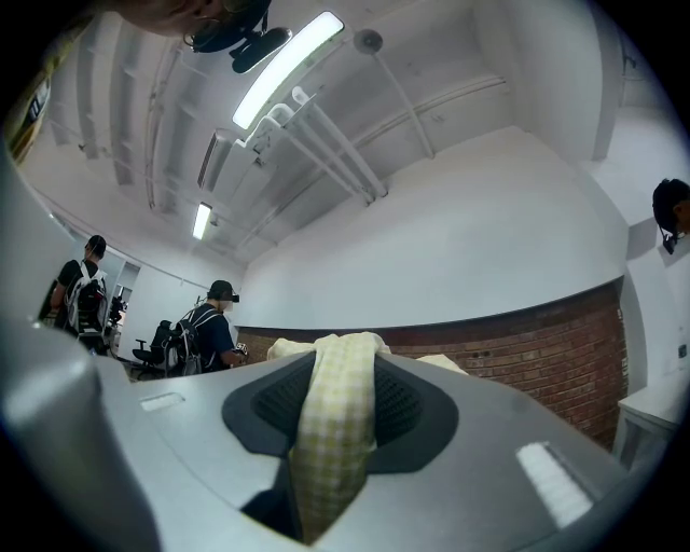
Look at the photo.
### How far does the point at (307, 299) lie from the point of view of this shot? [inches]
76.5 in

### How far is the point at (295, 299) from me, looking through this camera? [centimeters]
210.7 cm

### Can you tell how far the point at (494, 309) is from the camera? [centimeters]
76.8 cm

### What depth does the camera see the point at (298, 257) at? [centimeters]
245.1 cm

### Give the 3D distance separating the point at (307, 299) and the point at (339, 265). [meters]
0.580 m

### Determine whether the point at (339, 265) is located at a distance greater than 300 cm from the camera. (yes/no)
no

